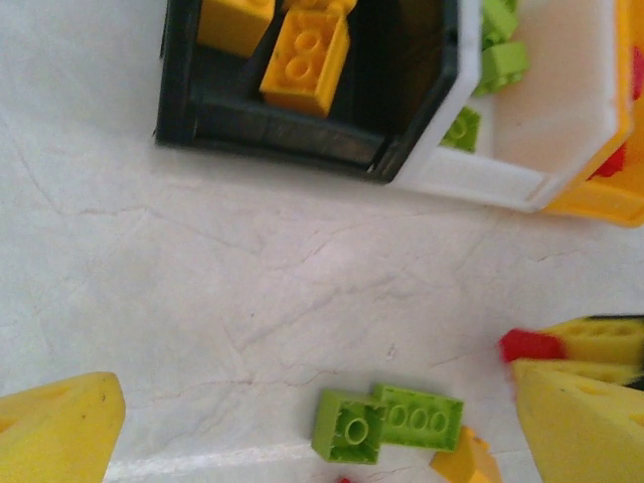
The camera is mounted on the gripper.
If I put my fingers on the left side of the yellow brick at [312, 47], from the camera's view, are they between the yellow brick at [312, 47] and the lime green brick at [504, 60]?
=> no
If the items were listed from top to bottom as they appear in the image, would the lime green brick at [504, 60] come after the small green lego at [424, 420]?
=> no
Two claims: the yellow brick at [312, 47] is to the left of the small green lego at [424, 420], or the yellow brick at [312, 47] is to the right of the small green lego at [424, 420], from the camera's view. Which direction appears in the false claim: right or left?
=> right
If the wrist camera were remounted upside down, on which side of the gripper would the small green lego at [424, 420] show up in its photos, right or left?
=> left
